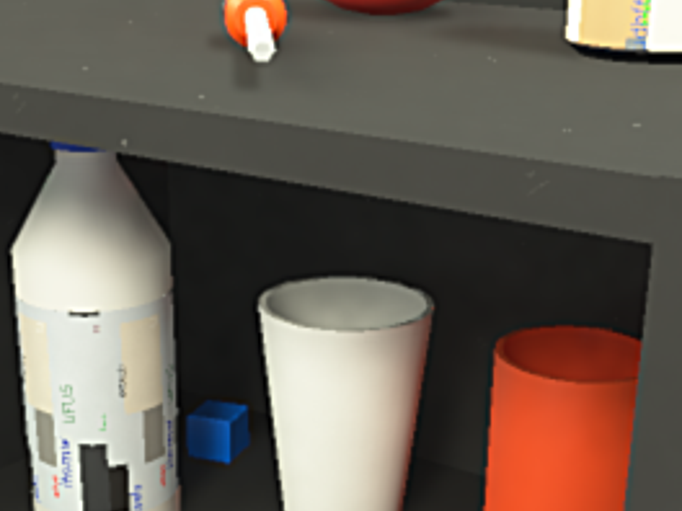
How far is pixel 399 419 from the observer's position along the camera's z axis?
1.876 feet

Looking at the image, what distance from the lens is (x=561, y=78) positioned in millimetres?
391

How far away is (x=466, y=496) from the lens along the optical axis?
2.090 ft

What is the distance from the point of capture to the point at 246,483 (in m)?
0.648

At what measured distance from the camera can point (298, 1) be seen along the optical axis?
606 mm
